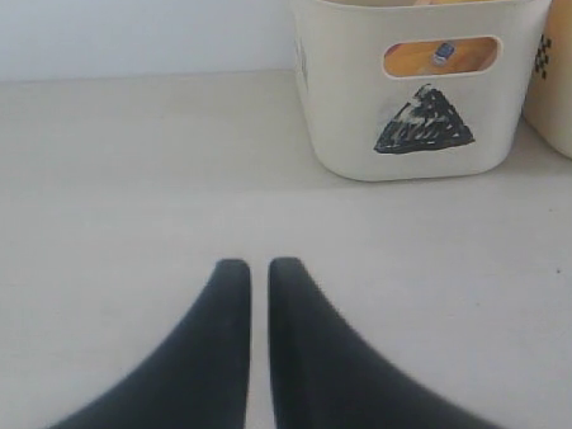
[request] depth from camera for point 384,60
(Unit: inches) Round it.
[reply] 17
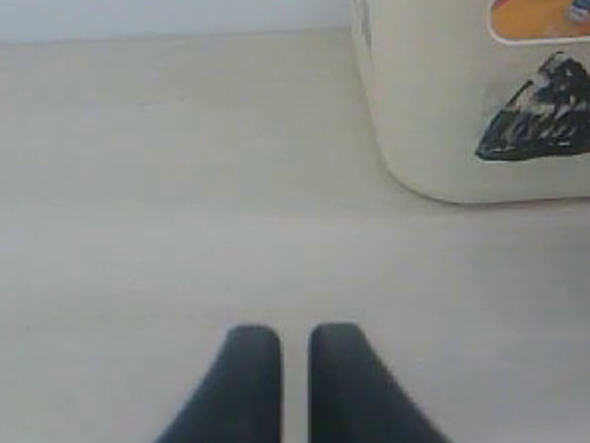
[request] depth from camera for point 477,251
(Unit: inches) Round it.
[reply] 18
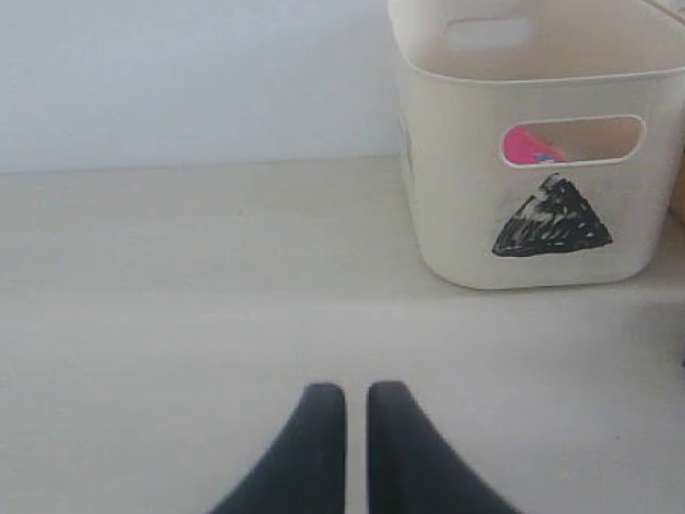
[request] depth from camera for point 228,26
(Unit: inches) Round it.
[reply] 24
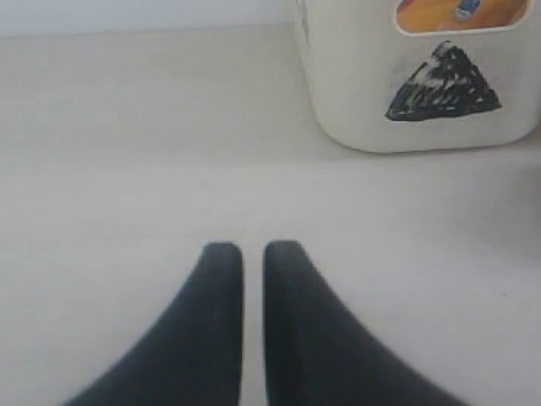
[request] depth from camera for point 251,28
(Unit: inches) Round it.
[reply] 26
